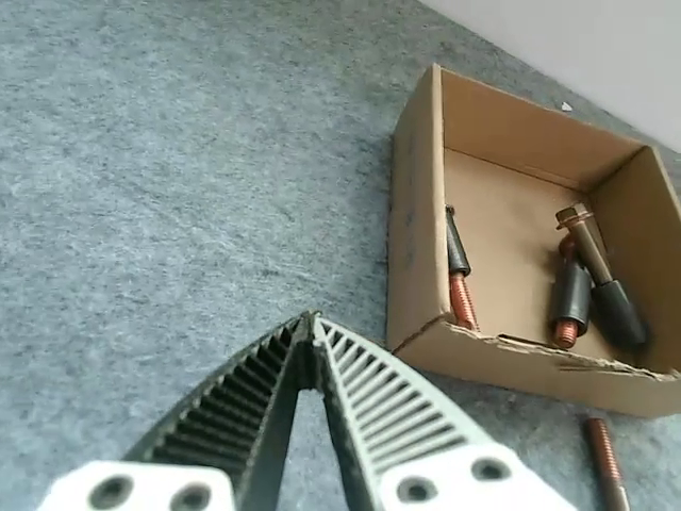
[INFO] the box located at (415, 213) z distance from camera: 22 cm.
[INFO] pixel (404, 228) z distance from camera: 23 cm.
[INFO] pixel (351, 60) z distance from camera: 33 cm.
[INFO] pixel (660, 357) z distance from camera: 25 cm.
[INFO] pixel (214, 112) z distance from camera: 26 cm.
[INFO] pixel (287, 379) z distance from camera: 11 cm.
